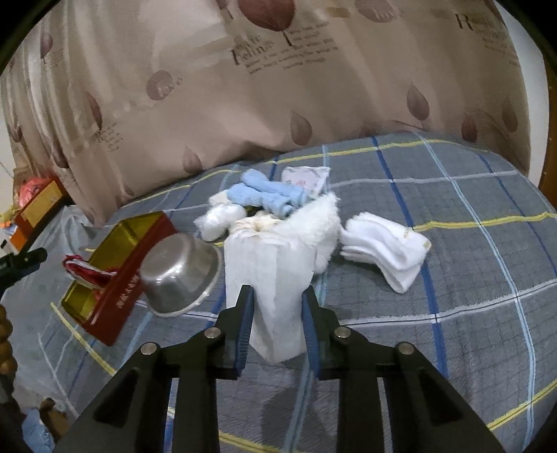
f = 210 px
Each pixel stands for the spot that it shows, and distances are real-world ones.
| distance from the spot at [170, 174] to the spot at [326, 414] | 605 mm |
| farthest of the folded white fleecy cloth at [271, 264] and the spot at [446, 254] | the spot at [446, 254] |
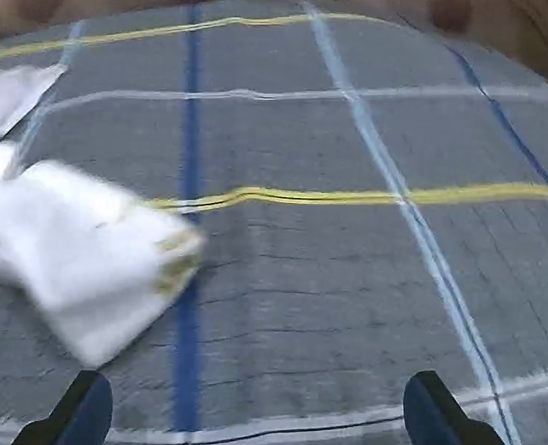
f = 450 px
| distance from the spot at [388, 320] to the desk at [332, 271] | 31 mm |
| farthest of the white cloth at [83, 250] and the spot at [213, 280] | the spot at [213, 280] |
